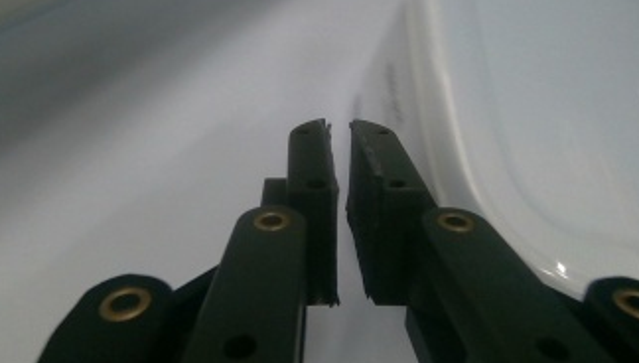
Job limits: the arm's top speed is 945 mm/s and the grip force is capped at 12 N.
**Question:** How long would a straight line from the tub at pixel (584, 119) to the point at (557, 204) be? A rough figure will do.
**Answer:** 6 cm.

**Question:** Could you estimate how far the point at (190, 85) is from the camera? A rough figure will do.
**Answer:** 15 cm.

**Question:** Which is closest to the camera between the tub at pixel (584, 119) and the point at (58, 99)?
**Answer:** The point at (58, 99).

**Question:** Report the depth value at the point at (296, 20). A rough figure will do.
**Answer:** 18 cm.

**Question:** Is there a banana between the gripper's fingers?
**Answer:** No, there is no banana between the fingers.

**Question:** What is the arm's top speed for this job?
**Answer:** The arm's top speed is 945 mm/s.

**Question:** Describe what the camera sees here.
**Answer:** Two dark gripper fingers with brass-coloured round fittings reach in from the bottom of the view. A glossy white container with a rounded corner is on the right, and the rest of the background is a plain, pale surface. The picture is a little blurry and dim.

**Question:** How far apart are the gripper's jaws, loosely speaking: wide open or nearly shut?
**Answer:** Nearly shut

